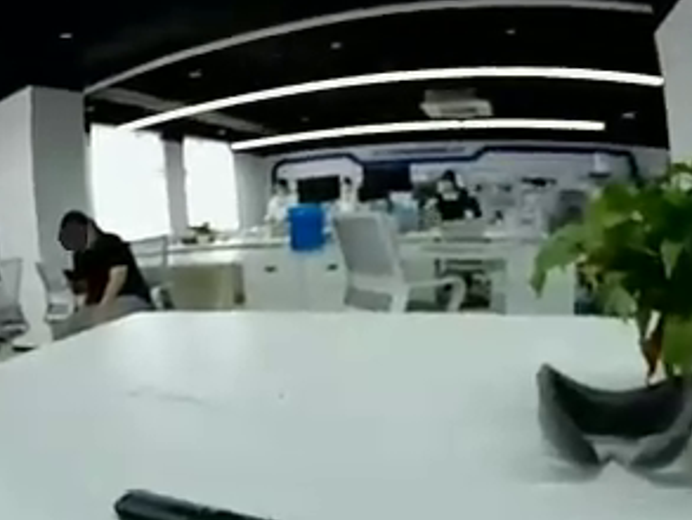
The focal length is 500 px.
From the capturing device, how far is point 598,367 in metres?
0.675

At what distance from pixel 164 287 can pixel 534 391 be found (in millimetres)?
2554

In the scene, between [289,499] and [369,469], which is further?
[369,469]

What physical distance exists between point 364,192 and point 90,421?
5154mm

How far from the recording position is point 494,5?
322.7cm

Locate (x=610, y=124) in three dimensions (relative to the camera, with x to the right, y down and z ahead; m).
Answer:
(3.089, -1.694, 5.128)

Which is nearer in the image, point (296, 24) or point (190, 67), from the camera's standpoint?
point (296, 24)

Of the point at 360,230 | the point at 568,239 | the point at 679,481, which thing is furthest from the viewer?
the point at 360,230

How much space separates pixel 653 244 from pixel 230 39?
3889 millimetres

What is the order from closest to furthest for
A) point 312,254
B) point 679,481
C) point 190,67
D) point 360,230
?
point 679,481 → point 360,230 → point 312,254 → point 190,67

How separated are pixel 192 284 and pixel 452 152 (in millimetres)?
3461

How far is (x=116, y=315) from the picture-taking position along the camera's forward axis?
2.428m

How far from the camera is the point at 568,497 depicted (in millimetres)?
356

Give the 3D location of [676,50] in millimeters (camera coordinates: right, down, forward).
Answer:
(2247, -1524, 2644)

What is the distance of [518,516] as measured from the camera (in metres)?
0.338

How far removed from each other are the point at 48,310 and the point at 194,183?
2453 mm

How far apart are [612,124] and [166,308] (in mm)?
5173

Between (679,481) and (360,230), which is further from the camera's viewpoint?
(360,230)

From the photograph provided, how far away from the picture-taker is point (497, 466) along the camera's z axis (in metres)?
0.421

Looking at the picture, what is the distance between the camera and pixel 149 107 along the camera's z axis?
4.900 meters

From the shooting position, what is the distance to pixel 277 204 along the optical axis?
5.667m

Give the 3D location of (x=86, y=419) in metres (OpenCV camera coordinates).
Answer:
(-0.340, 0.200, 0.562)

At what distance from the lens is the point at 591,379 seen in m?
0.630
